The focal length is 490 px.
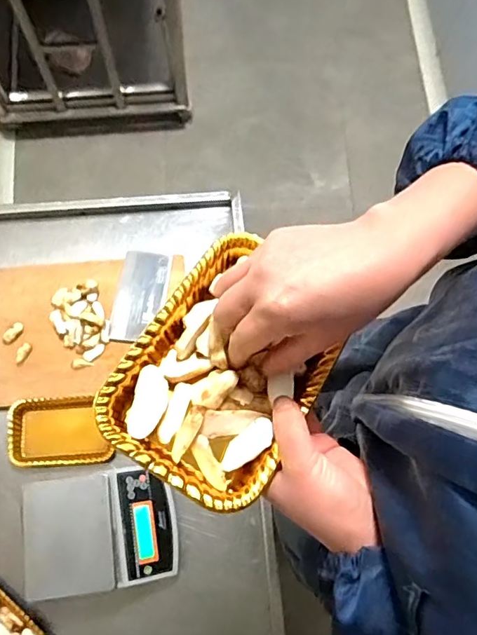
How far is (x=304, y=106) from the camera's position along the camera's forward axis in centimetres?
178.6

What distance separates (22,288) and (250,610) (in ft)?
2.350

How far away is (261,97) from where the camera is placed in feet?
5.884

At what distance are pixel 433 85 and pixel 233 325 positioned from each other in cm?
179.3

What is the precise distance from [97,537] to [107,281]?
46.4cm

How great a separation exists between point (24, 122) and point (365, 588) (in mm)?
1711

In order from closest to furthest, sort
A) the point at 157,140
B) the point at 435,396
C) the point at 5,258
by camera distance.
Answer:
the point at 435,396 < the point at 5,258 < the point at 157,140

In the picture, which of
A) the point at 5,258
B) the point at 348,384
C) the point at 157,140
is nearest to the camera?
the point at 348,384

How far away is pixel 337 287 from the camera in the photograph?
0.277 m

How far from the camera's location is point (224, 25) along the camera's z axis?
1.837m

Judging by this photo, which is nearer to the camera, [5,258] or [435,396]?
[435,396]

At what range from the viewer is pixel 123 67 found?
181.1cm

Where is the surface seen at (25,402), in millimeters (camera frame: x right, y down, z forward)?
(-381, 161, 859)

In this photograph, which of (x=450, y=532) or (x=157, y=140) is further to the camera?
(x=157, y=140)

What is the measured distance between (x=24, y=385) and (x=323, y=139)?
1296mm

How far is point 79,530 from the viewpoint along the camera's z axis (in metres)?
0.732

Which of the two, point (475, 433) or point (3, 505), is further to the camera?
point (3, 505)

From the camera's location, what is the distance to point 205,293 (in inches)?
14.66

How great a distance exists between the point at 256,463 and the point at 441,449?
0.122m

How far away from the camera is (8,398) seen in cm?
86.2

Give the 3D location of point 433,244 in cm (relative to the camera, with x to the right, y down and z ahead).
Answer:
(11.3, -3.9, 29.1)

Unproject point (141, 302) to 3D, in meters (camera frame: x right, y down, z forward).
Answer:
(-0.182, -0.018, 0.927)

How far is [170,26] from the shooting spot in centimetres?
142.6
